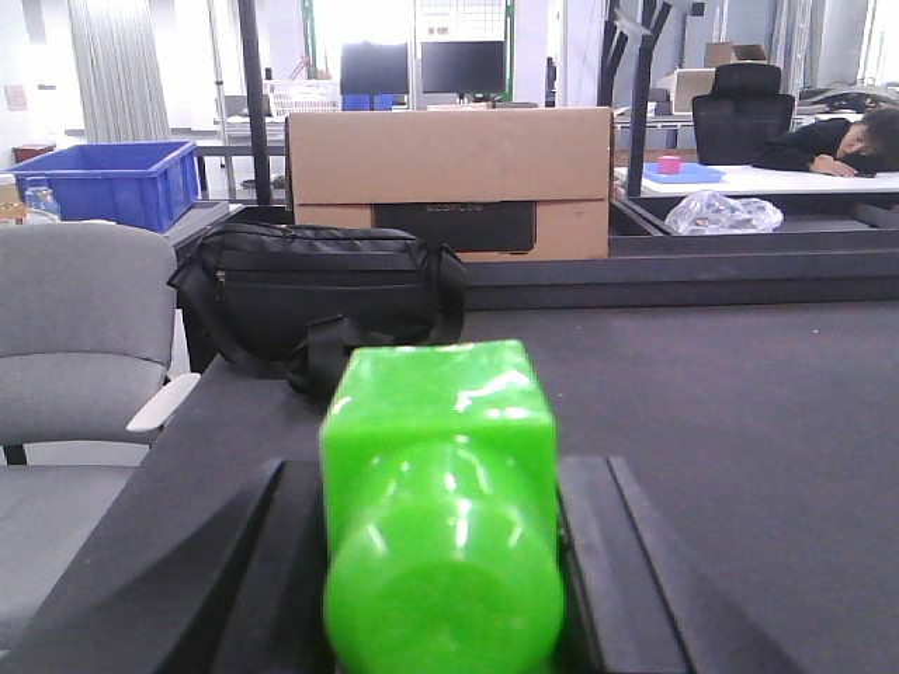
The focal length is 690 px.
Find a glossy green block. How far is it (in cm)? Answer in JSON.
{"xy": [440, 476], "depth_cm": 8.3}
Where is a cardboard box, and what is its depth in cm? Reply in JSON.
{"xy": [450, 183], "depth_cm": 95.9}
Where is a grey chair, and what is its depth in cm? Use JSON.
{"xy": [79, 330], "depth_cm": 121.7}
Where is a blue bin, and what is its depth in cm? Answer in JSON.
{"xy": [106, 180], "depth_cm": 143.1}
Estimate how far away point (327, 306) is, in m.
0.834
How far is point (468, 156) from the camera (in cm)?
95.1
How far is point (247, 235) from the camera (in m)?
0.833
